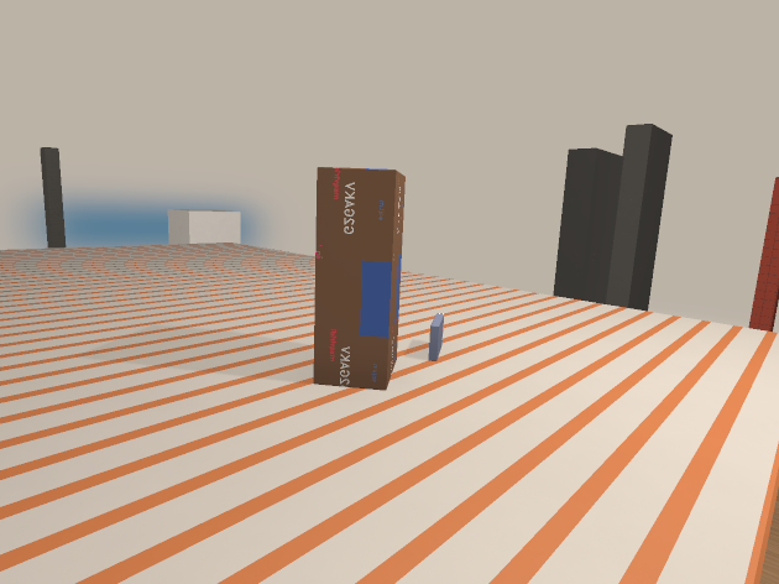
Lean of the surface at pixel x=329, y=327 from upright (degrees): 0°
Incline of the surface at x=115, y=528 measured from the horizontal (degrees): 0°
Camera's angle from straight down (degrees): 80°
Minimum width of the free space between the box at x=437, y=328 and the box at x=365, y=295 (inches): 1.4 inches
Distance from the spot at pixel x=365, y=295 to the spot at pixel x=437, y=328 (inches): 4.8 inches
